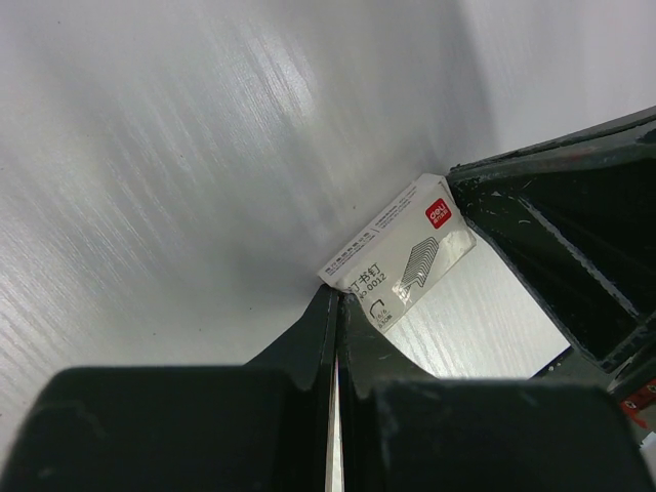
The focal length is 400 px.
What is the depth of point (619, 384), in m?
0.097
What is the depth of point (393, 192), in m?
0.149
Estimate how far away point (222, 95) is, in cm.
11.8
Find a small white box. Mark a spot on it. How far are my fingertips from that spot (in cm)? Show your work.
Where the fingertips would meet: at (335, 298), depth ≈ 14.9 cm
Small white box: at (395, 257), depth ≈ 13.7 cm
Forward = object depth − fingertip depth = 13.7 − 14.9 = -1.2 cm
Right of the fingertips ≈ 2.0 cm
Down from the fingertips ≈ -1.5 cm
Straight-line distance = √(forward² + right² + down²) = √((-1.2)² + 2.0² + (-1.5)²) = 2.8 cm
